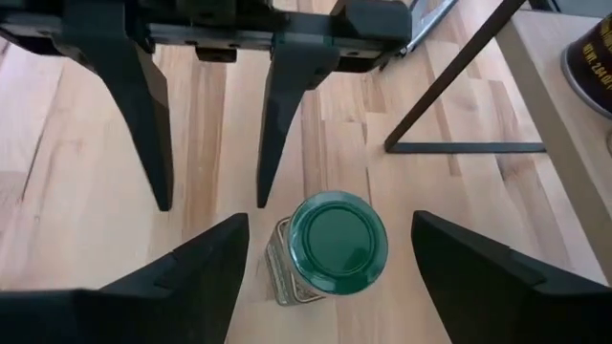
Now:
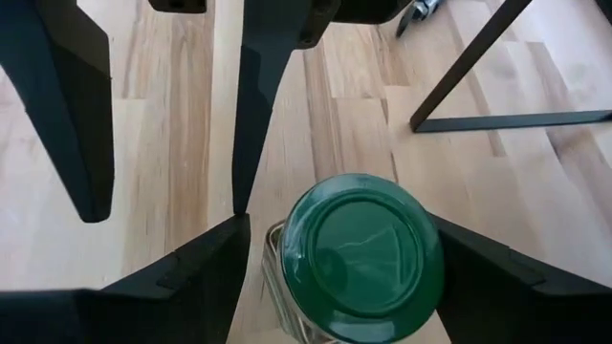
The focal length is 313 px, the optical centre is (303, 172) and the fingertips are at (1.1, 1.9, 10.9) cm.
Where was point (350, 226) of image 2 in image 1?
[329, 226]
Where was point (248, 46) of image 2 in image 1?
[271, 98]
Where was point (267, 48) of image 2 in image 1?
[283, 100]
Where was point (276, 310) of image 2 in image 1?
[272, 282]
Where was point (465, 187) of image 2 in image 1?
[424, 200]
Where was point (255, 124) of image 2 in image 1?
[274, 152]
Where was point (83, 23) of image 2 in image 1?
[155, 72]
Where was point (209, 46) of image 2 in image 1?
[223, 72]
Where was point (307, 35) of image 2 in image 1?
[309, 85]
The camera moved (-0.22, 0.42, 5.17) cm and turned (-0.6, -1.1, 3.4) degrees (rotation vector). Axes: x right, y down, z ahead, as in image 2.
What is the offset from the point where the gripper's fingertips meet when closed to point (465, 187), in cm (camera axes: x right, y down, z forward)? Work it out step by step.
Match in image 1: (424, 200)
Lens distortion: small
Corrected for the turn = (424, 200) rotated by (0.6, 1.1, -3.4) degrees = (432, 189)
Shift in x = 432 - 465 = -33 px
Pixels from centre = 432 - 303 = 129 px
Depth = (focal length * move right - pixels from centre * move ahead) / shift = (313 * (-0.22) - 129 * 5.17) / (-33) = (-68.86 - 666.93) / (-33) = -735.79 / (-33) = 22.3 cm
Right of the camera = (x - centre x) * depth / focal length = (465 - 303) * 22.3 / 313 = 11.5 cm
Down from the camera = (y - centre y) * depth / focal length = (187 - 172) * 22.3 / 313 = 1.1 cm
Offset = (right, down, depth) - fingertips = (11.5, 1.1, 22.3) - (1.1, 1.9, 10.9) = (10.4, -0.8, 11.4) cm
Between the fingers? no
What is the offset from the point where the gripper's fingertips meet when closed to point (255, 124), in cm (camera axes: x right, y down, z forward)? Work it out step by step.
Match in image 1: (274, 152)
Lens distortion: small
Corrected for the turn = (274, 152) rotated by (0.6, 1.1, -3.4) degrees = (279, 150)
Shift in y = 150 - 124 = 26 px
Pixels from centre = 150 - 172 = -22 px
Depth = (focal length * move down - pixels from centre * move ahead) / shift = (313 * 0.42 - (-22) * 5.17) / 26 = (131.46 - (-113.74)) / 26 = 245.2 / 26 = 9.4 cm
Right of the camera = (x - centre x) * depth / focal length = (255 - 303) * 9.4 / 313 = -1.4 cm
Down from the camera = (y - centre y) * depth / focal length = (124 - 172) * 9.4 / 313 = -1.4 cm
Offset = (right, down, depth) - fingertips = (-1.4, -1.4, 9.4) - (1.1, 1.9, 10.9) = (-2.5, -3.3, -1.5) cm
Between the fingers? no
